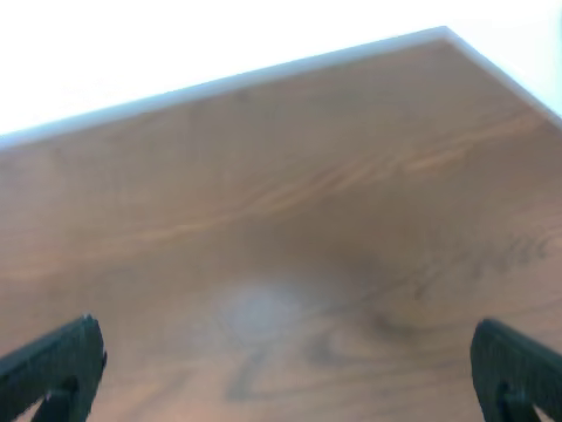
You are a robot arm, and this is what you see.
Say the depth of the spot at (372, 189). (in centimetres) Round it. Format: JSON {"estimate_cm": 53}
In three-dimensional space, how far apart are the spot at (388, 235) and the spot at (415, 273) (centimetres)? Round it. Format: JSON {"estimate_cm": 6}
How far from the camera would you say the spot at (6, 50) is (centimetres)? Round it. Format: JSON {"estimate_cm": 63}
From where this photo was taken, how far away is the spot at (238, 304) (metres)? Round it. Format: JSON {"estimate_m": 0.44}
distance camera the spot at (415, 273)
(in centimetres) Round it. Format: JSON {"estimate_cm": 44}
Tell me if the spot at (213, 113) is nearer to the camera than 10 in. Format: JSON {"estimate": false}
